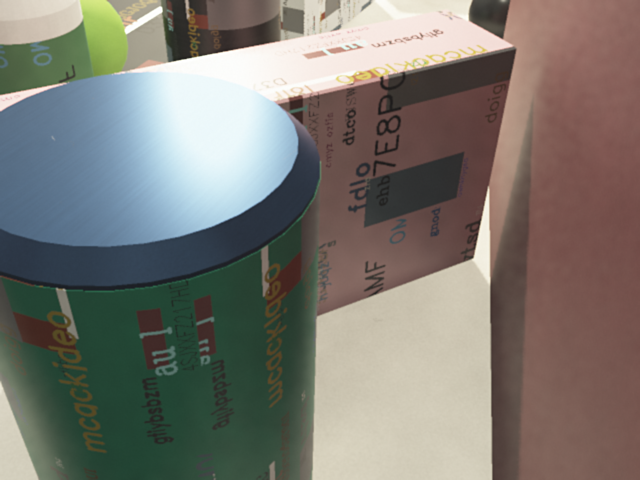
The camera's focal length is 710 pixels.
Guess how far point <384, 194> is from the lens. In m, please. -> 0.24 m.
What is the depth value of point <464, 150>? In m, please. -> 0.25 m.
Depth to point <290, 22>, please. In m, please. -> 0.43 m.
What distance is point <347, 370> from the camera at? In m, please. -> 0.24 m.
